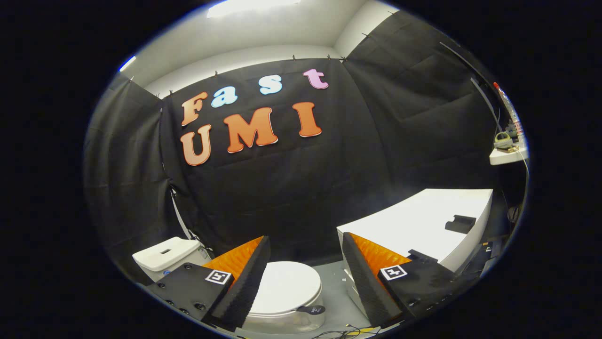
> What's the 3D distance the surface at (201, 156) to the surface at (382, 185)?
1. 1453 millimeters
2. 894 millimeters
1
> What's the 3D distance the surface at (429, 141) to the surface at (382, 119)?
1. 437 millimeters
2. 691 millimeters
1
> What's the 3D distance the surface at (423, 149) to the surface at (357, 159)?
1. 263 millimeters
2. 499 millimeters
2
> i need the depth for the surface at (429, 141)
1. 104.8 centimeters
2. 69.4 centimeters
2
